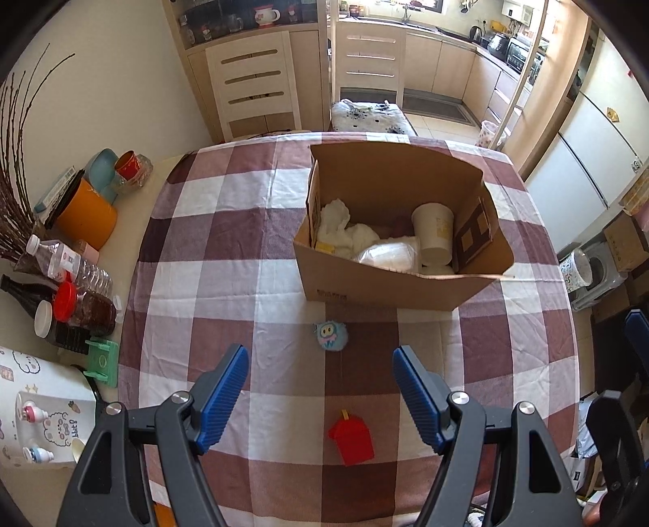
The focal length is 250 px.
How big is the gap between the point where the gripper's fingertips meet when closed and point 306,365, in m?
0.215

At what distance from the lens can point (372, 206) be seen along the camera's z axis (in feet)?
1.244

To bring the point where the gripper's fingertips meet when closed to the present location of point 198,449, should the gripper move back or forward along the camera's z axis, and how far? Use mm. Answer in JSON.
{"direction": "back", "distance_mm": 71}

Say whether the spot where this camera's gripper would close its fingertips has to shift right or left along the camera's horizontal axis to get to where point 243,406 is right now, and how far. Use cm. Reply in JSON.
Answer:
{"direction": "left", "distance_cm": 11.0}

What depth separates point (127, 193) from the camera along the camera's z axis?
1.454 feet

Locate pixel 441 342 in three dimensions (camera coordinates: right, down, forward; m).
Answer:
(0.174, 0.100, 0.322)

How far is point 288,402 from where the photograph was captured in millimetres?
305

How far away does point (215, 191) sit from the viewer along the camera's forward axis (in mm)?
438

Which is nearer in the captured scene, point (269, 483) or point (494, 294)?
point (269, 483)

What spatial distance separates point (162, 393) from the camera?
0.306 meters

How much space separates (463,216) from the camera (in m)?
0.330

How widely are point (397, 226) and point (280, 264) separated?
20.4cm

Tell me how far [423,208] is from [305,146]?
28.5cm

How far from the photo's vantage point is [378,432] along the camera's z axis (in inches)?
11.06

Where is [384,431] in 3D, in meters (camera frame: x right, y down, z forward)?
(0.085, 0.214, 0.282)

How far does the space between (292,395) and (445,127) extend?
2.299m

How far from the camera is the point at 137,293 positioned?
351 mm

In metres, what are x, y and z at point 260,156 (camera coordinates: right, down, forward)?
(-0.129, -0.250, 0.476)

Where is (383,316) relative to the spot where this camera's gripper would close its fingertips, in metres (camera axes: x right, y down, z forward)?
(0.088, 0.025, 0.211)

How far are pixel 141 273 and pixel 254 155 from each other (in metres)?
0.332

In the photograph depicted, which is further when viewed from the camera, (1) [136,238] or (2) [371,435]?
(1) [136,238]

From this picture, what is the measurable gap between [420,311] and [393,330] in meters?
0.050

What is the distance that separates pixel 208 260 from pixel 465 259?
406mm

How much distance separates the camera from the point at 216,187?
17.45 inches
